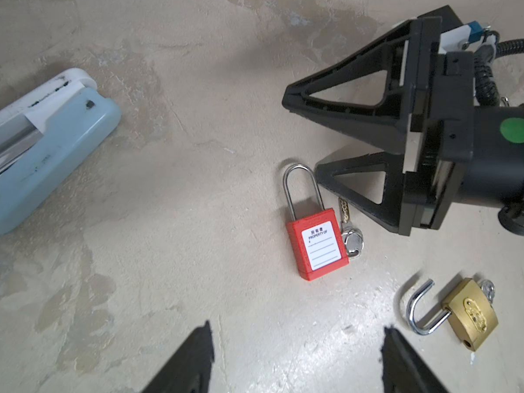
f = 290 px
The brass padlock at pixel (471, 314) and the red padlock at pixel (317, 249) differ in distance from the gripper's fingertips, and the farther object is the brass padlock.
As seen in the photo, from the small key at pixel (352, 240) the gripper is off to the left.
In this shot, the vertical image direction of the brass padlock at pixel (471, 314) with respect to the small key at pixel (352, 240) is down.
